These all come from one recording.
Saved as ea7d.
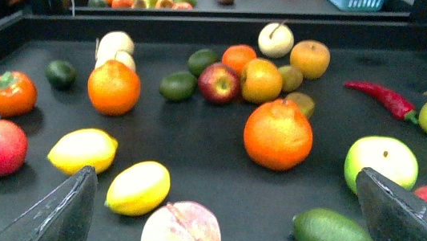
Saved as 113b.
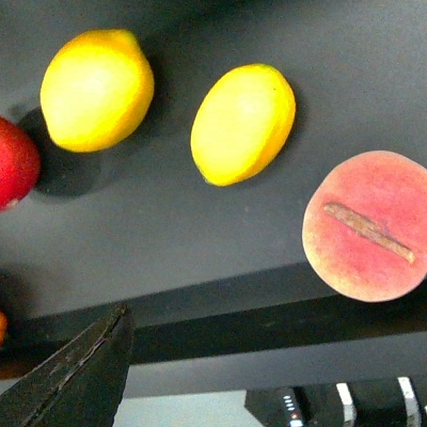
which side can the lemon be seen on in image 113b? Left
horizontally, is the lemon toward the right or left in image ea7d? Left
